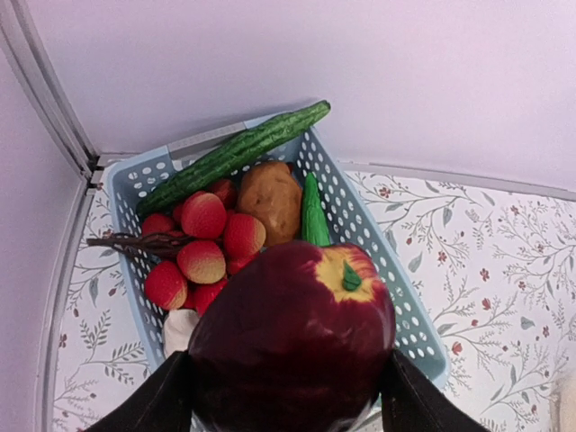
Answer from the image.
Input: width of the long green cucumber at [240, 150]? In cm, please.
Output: 2.8 cm
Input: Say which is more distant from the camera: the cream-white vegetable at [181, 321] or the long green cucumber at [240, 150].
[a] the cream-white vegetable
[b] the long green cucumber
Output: [b]
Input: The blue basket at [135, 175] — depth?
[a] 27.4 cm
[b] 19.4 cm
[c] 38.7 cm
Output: [a]
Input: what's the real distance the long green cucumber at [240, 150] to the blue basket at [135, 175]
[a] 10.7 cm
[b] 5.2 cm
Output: [a]
